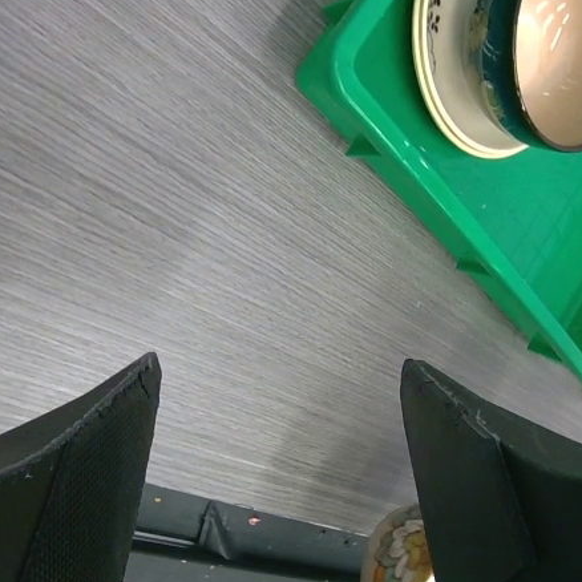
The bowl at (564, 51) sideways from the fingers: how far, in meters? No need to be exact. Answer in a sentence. The sideways correction needed to align the end effector with the bowl at (564, 51) is 0.17 meters right.
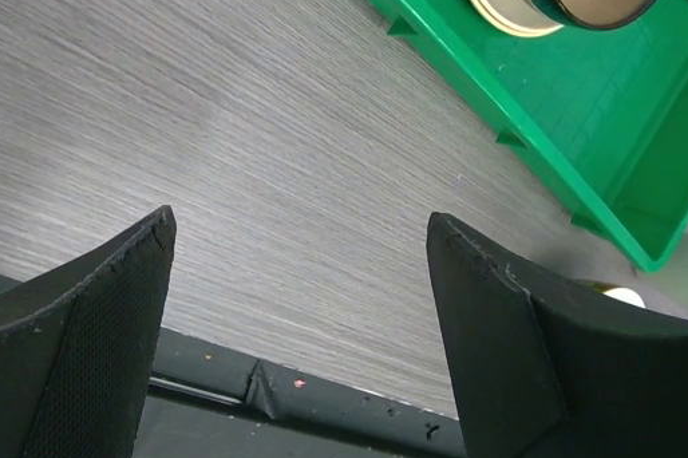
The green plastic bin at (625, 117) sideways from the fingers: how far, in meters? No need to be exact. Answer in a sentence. The sideways correction needed to align the end effector with the green plastic bin at (625, 117) is 0.28 meters right.
